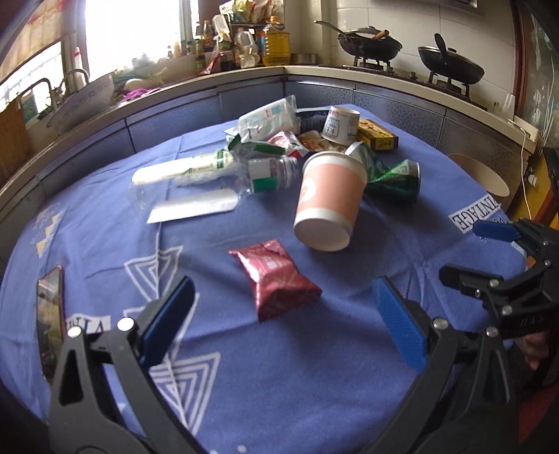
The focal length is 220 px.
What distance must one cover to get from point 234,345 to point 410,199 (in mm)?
243

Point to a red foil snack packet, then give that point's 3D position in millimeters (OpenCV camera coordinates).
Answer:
[276, 276], at (-4, 40, 157)

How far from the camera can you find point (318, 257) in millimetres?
208

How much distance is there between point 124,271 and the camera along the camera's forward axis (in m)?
0.195

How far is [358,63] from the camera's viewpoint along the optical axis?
2.784 feet

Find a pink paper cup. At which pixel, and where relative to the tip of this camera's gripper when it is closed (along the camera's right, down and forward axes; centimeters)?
(330, 201), offset (4.2, -5.3, 5.2)

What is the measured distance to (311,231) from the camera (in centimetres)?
19.3

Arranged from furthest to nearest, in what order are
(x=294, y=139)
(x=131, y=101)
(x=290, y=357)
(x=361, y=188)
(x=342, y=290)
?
(x=131, y=101)
(x=294, y=139)
(x=361, y=188)
(x=342, y=290)
(x=290, y=357)

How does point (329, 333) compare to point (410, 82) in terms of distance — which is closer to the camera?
point (329, 333)

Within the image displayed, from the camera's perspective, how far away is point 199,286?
0.188m

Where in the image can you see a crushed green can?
[391,178]

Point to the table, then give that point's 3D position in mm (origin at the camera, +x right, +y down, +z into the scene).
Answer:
[280, 384], at (-2, 124, 130)

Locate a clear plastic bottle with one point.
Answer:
(210,178)

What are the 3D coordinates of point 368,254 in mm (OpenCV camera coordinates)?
(88, 33, 206)

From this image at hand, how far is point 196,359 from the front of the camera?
0.142 meters

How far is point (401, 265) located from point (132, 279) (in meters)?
0.287

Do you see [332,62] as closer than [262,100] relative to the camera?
No

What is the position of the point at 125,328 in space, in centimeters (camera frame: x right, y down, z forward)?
(-6.0, 4.1, 5.9)

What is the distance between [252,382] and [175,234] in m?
0.182

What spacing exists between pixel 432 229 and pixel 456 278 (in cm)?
13.2

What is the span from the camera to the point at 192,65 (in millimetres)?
951

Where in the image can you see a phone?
(51,314)

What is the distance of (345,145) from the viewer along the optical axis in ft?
1.113
